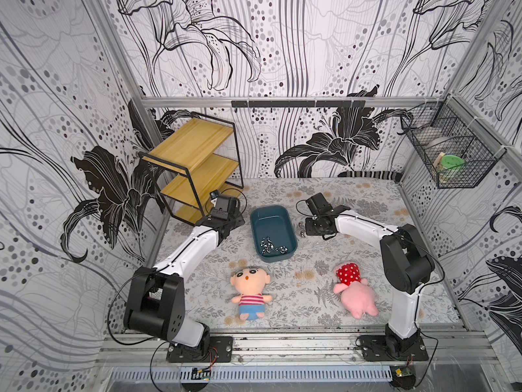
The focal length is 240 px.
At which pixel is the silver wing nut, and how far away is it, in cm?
(299, 224), 104.5 cm
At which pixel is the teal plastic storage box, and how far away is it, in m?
(274, 224), 1.047 m
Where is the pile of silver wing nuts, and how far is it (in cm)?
(267, 246), 97.9 cm
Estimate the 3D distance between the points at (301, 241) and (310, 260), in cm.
9.2
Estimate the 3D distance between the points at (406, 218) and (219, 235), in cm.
86.9
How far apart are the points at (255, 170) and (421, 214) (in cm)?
82.8
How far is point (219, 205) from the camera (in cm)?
69.2
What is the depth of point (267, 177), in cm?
127.0
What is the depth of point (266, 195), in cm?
117.0
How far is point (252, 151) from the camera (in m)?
1.152
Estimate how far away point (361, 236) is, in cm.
62.0
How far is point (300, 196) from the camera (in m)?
1.170
